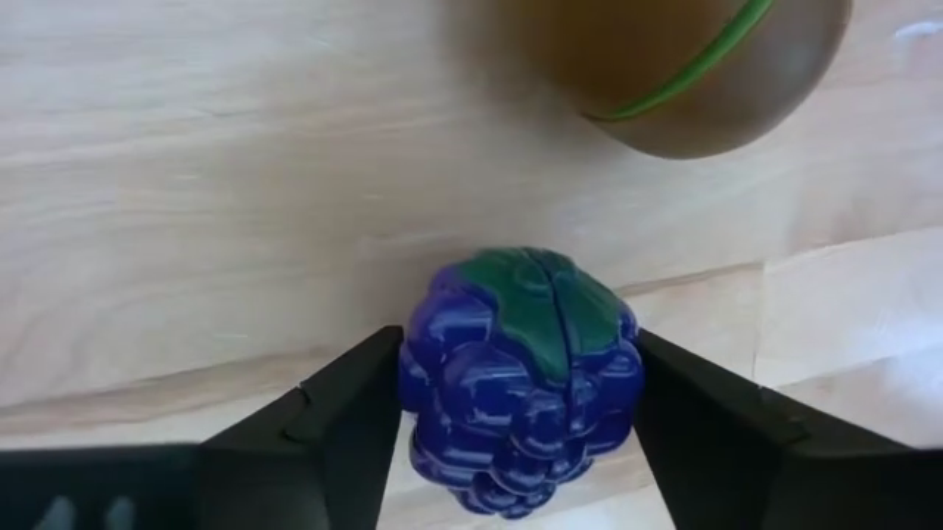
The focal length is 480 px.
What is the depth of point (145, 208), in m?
0.09
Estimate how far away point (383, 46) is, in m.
0.10
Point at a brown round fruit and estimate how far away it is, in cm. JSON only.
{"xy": [685, 66], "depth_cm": 7.2}
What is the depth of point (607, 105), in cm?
8.1
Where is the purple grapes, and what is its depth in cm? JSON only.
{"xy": [519, 376], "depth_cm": 8.0}
